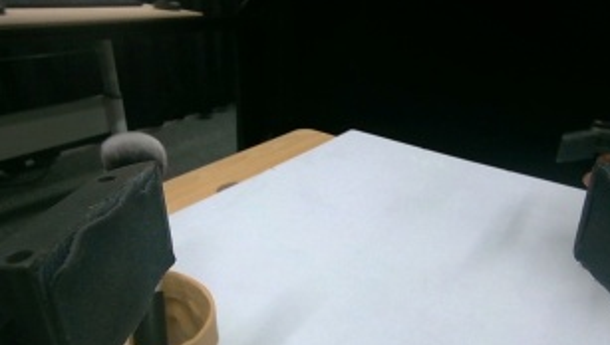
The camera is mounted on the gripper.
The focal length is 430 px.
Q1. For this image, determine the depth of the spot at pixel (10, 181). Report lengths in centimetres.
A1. 192.5 centimetres.

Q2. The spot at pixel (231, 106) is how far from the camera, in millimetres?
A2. 2934 millimetres.

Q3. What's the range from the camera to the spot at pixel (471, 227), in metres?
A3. 0.444 metres.

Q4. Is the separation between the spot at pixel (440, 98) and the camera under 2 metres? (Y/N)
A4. Y.

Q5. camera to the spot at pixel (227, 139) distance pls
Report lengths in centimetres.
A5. 250.0 centimetres.

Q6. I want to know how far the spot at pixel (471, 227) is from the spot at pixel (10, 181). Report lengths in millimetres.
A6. 2049 millimetres.

